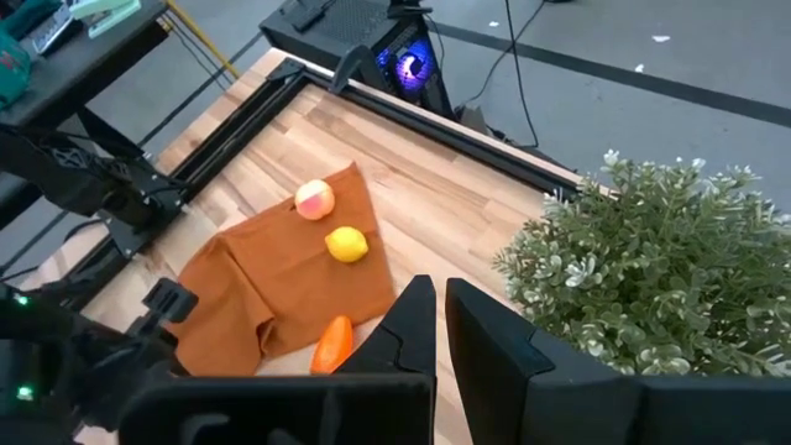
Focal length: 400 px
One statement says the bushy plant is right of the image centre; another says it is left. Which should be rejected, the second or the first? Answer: the second
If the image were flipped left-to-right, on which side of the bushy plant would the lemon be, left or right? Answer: right
